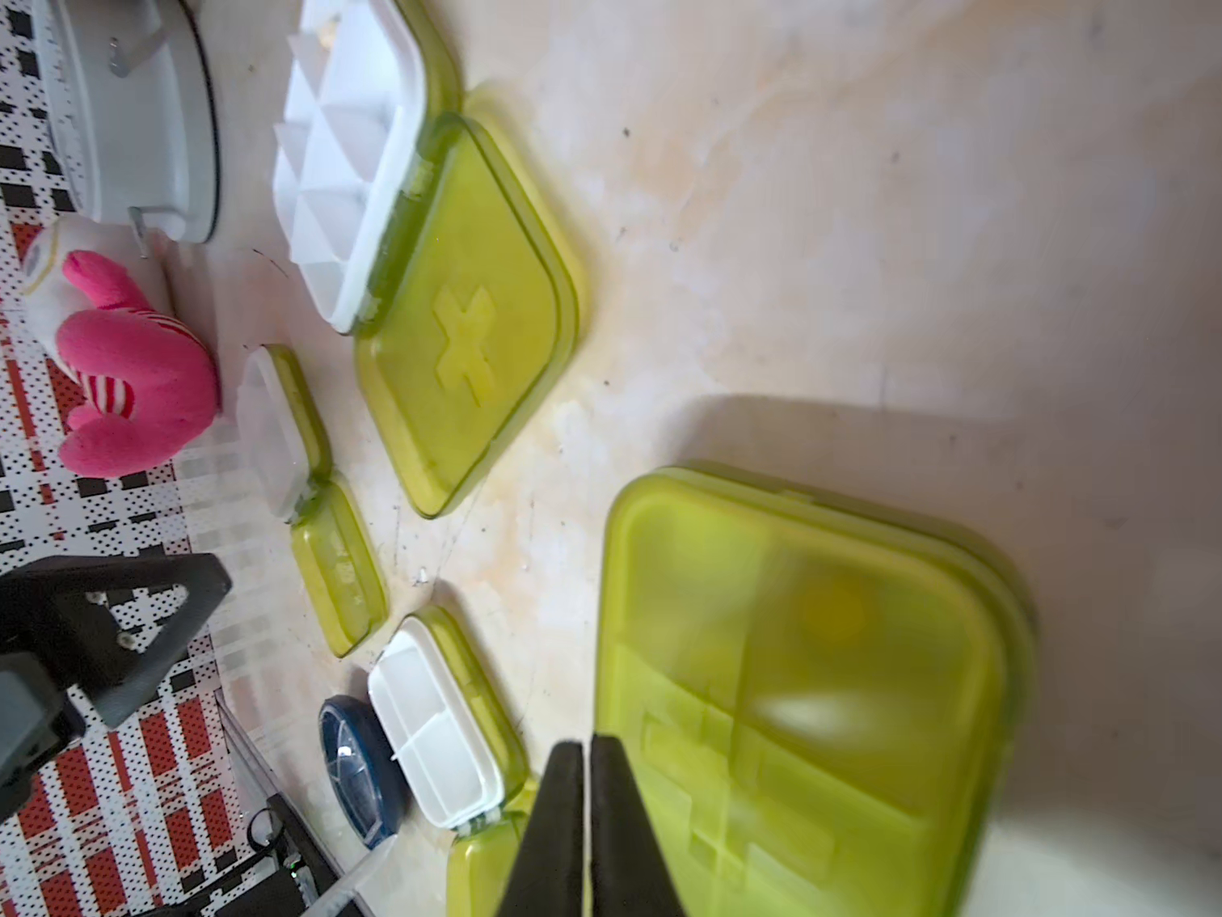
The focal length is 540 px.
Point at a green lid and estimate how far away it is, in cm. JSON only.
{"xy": [814, 644], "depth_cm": 8.3}
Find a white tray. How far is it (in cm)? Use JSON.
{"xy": [351, 126], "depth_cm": 15.3}
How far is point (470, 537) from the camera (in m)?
0.186
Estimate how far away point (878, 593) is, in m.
0.077
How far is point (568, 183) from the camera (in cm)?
12.5
